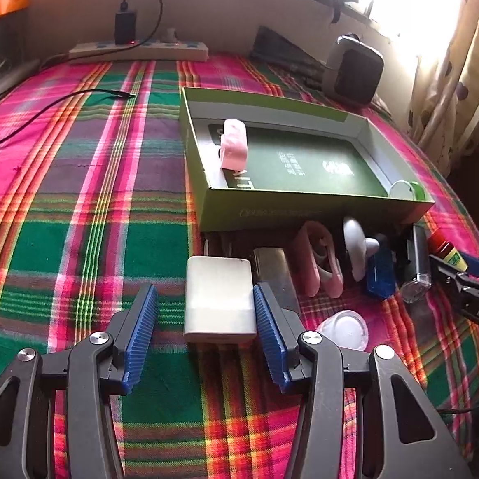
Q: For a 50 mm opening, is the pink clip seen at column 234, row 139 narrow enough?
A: Yep
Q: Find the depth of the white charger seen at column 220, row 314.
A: 106 mm
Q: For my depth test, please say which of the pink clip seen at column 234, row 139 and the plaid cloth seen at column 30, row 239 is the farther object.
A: The pink clip
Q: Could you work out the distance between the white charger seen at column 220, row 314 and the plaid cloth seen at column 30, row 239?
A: 123 mm
